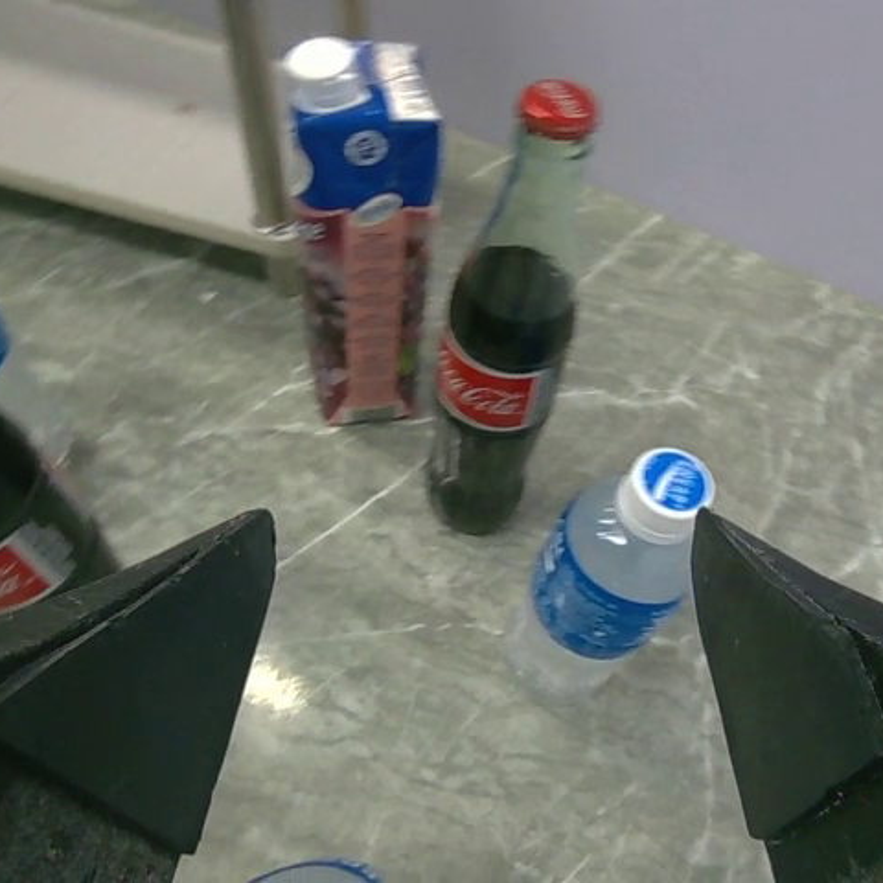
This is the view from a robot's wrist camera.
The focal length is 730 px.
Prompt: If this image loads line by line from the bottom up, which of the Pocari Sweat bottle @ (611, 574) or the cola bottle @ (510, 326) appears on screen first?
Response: the Pocari Sweat bottle

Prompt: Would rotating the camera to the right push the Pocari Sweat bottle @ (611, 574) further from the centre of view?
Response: no

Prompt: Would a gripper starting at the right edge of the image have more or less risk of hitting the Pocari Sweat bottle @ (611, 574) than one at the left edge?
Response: more

